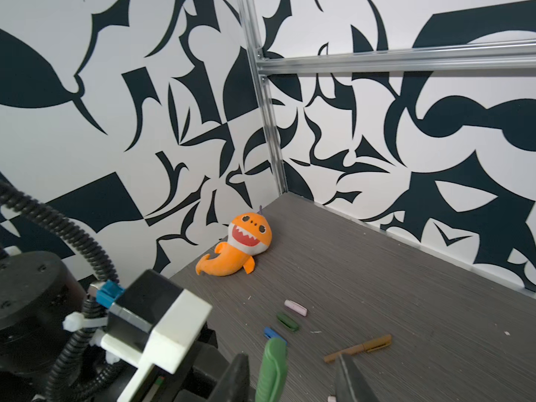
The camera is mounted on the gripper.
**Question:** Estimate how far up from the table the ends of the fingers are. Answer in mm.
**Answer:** about 402 millimeters

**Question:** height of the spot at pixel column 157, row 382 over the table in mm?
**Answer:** about 324 millimeters

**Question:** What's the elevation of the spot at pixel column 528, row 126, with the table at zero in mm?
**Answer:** about 297 millimeters

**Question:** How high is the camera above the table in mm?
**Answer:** about 498 millimeters

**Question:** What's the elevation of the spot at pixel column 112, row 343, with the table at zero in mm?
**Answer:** about 377 millimeters

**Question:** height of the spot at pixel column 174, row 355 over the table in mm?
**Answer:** about 375 millimeters

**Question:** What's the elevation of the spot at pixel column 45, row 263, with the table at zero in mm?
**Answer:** about 398 millimeters

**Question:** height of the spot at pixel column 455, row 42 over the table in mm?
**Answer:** about 418 millimeters

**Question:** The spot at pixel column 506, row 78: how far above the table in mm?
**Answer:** about 365 millimeters

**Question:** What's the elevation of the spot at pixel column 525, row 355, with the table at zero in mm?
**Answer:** about 0 millimeters

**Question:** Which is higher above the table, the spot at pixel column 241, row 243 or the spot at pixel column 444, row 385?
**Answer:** the spot at pixel column 241, row 243

